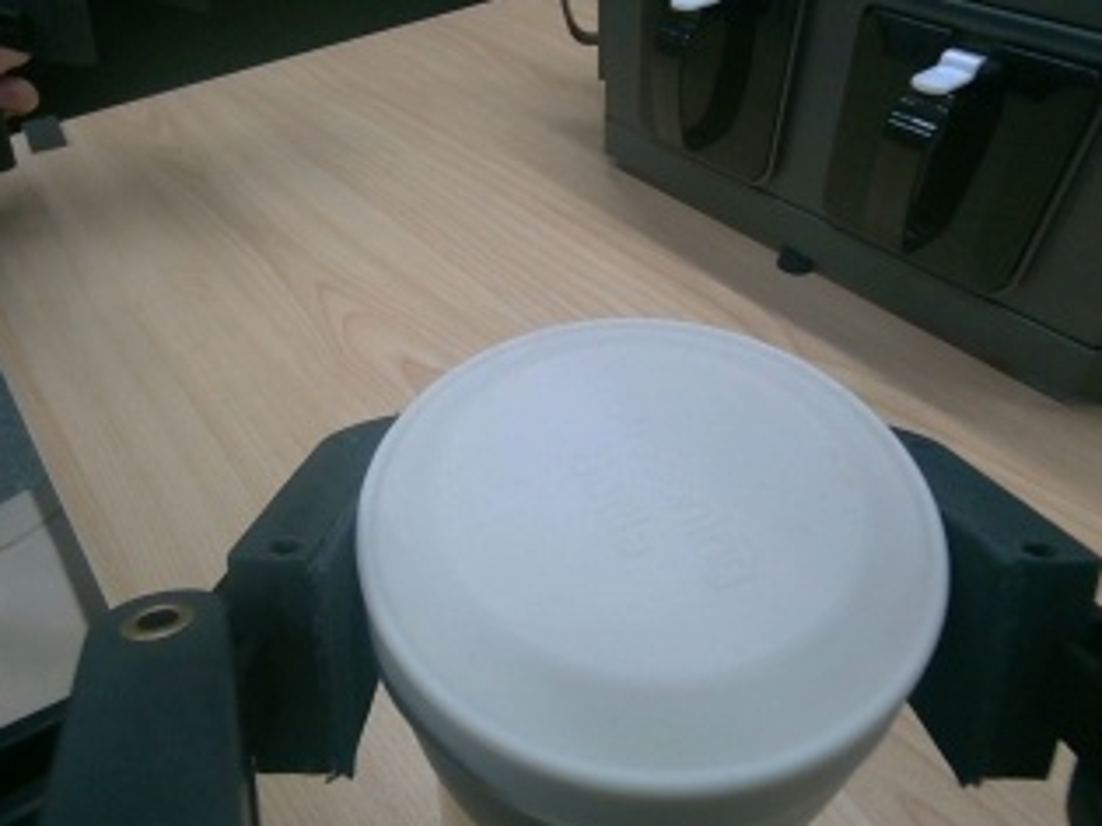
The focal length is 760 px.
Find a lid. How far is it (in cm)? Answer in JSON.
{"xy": [652, 551], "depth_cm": 7.4}
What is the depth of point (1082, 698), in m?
0.069
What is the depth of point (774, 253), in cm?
40.2
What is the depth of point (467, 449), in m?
0.082
